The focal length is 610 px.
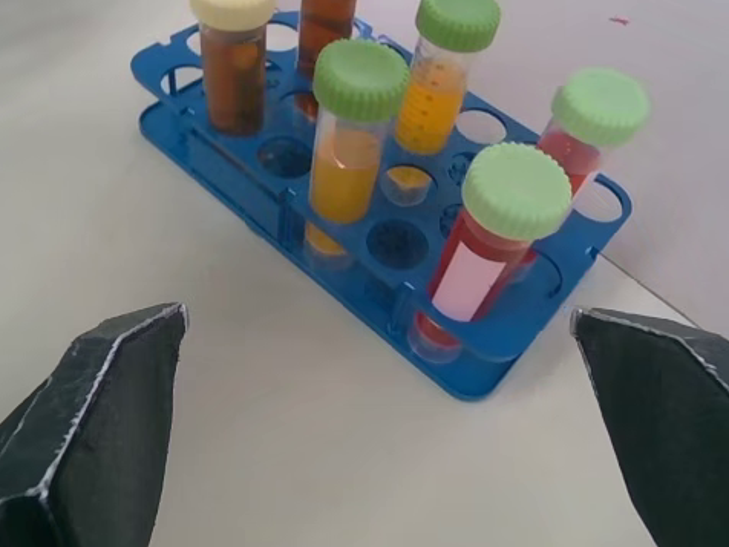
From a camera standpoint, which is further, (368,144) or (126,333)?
(368,144)

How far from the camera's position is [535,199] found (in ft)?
0.64

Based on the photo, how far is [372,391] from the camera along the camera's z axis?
0.897 ft

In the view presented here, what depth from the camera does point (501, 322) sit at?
0.843 feet

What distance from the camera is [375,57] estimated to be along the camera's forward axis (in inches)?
8.54

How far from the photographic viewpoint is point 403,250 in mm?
270

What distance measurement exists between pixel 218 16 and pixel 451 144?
5.11 inches

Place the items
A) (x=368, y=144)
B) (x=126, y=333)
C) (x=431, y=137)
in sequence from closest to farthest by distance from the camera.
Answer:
(x=126, y=333)
(x=368, y=144)
(x=431, y=137)

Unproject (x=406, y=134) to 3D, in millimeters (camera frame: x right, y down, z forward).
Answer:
(20, -67, 289)

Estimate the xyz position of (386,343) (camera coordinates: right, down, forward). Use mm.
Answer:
(10, 33, 288)

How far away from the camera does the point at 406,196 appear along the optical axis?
0.28 metres

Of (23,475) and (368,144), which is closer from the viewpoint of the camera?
(23,475)

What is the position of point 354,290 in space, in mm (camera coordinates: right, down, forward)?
(-5, 8, 293)

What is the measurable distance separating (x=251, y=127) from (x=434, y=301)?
0.394ft

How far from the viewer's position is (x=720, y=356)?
7.5cm

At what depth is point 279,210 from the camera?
281mm

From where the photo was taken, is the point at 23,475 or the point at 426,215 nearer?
the point at 23,475

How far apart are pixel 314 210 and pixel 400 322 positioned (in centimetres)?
6.4

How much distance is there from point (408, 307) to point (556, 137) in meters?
0.09

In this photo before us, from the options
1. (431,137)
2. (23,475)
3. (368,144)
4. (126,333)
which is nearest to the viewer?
(23,475)

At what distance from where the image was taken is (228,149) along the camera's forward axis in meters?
0.28

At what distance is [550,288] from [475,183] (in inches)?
3.68

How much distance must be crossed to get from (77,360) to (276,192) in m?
0.21
